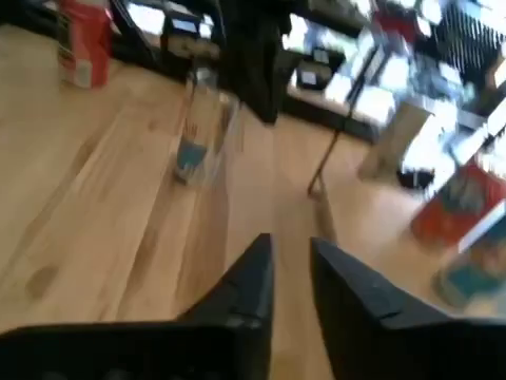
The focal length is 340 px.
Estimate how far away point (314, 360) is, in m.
0.321
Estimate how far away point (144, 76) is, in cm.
59.5
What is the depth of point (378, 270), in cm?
38.0
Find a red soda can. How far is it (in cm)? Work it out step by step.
Position in the image: (478, 188)
Endpoints: (423, 242), (495, 170)
Apparent size = sqrt((495 - 423)^2 + (242 - 170)^2) = 102 px
Real size ≈ 11.8 cm
Depth = focal length * real size / apparent size = 340 * 11.8 / 102 = 39.3 cm
